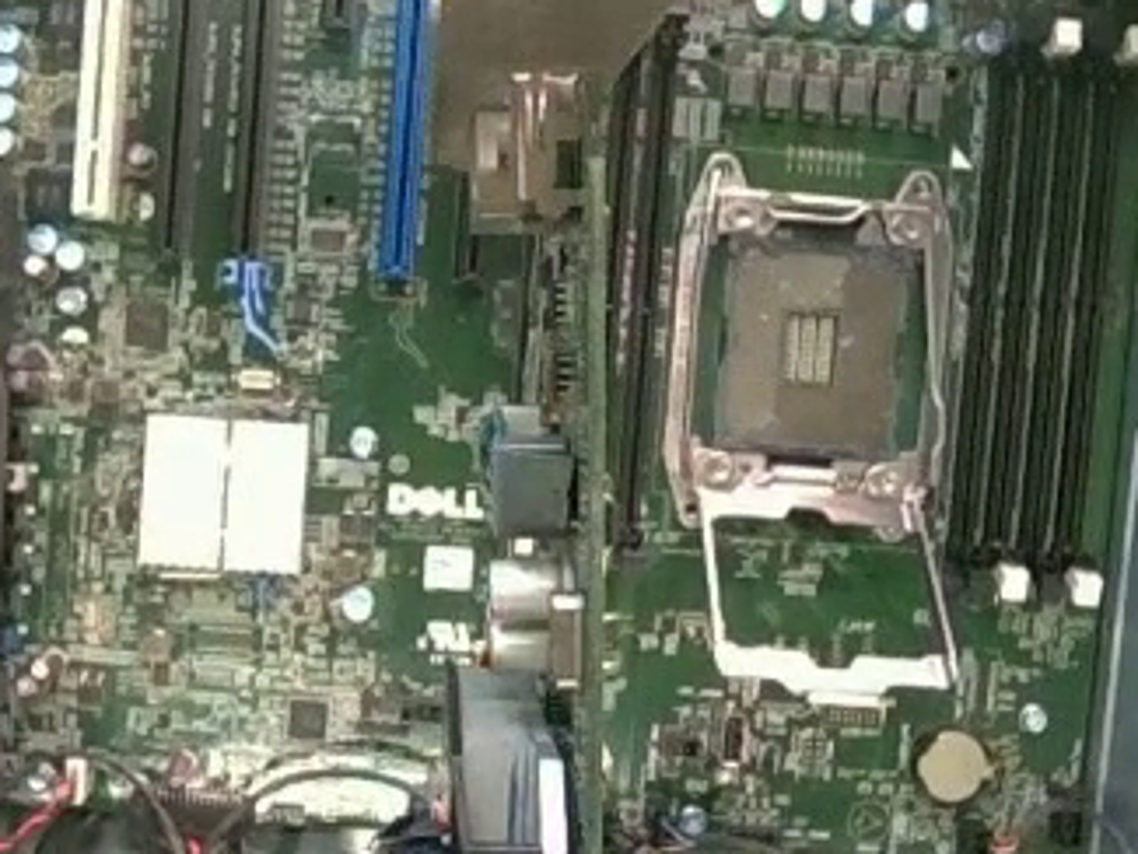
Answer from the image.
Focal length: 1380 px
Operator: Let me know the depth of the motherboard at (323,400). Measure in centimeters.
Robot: Somewhere near 38 centimeters.
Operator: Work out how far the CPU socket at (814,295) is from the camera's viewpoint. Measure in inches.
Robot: I'd estimate 15 inches.
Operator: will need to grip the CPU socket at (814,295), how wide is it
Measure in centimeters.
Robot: Around 8 centimeters, I'd say.
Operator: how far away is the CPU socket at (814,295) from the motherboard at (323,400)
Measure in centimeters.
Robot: I'd say 14 centimeters.
